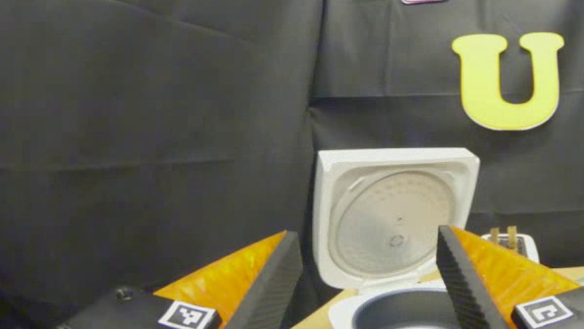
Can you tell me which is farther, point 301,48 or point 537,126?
point 301,48

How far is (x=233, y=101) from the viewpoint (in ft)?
3.123

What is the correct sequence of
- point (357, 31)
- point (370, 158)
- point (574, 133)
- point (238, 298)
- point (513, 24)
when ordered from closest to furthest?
point (238, 298) < point (370, 158) < point (574, 133) < point (513, 24) < point (357, 31)

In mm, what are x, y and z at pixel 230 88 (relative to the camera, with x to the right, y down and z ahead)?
(-198, -254, 934)

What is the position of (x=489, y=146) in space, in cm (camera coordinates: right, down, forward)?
(59.0, -3.6, 81.4)

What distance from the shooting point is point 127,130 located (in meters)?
0.703

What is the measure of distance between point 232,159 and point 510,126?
85.8 cm

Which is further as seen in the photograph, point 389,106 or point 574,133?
point 389,106

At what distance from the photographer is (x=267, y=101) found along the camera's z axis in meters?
1.053

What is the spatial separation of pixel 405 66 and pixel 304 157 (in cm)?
54.6

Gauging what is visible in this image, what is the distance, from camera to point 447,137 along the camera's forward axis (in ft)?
2.940

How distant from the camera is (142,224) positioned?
762 millimetres

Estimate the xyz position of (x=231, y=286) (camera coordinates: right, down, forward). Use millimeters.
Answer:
(-26, 54, 113)

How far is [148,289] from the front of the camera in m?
0.774

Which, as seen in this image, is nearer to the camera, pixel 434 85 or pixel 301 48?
pixel 434 85

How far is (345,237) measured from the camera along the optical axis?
0.471 m

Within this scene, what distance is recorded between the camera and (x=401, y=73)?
0.981 meters

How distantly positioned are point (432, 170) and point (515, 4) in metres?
0.810

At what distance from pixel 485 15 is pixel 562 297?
3.528ft

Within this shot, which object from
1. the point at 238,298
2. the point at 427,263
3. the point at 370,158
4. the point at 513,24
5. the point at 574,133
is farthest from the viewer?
the point at 513,24

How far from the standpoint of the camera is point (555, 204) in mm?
691

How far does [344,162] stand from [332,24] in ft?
3.285

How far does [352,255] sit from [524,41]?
860mm
